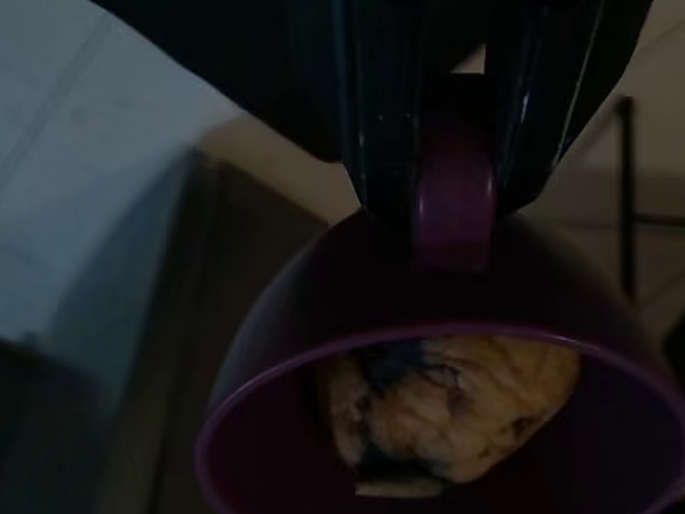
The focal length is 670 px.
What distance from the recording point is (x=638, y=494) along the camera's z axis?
141 mm

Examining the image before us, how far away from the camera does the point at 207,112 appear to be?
970 millimetres

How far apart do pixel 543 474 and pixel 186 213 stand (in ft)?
2.661

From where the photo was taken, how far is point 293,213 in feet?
3.433

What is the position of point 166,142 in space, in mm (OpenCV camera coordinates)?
(-258, -167, 1018)

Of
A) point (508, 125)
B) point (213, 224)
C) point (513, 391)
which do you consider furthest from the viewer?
point (213, 224)

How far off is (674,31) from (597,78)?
0.902 metres

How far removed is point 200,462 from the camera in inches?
5.04

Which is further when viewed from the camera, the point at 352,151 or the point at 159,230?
the point at 159,230

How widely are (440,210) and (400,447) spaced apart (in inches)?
3.29

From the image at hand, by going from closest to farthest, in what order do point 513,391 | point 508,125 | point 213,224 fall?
point 508,125 → point 513,391 → point 213,224

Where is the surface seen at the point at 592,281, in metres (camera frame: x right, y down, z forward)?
(0.040, 0.004, 0.104)

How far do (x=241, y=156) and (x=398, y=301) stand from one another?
3.157 ft

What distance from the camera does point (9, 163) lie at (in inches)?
42.14

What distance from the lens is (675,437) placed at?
0.125m

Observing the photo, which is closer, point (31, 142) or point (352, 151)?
point (352, 151)

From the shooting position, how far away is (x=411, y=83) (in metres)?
0.072

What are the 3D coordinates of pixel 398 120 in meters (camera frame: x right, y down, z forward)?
(0.006, -0.015, 0.075)

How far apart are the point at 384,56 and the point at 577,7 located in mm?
19

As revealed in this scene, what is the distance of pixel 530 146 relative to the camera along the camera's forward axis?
7.7cm

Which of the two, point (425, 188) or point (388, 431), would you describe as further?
point (388, 431)

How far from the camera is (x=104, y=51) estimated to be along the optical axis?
913 millimetres

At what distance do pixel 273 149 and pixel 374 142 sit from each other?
3.125 ft
